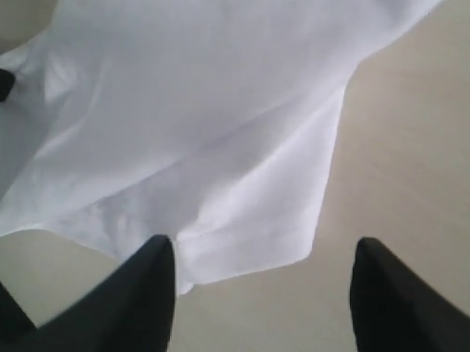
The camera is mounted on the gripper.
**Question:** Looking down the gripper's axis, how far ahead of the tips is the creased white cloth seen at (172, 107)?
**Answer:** Roughly 88 mm

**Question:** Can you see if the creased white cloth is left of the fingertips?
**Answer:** Yep

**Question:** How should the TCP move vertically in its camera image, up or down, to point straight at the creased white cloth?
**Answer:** Up

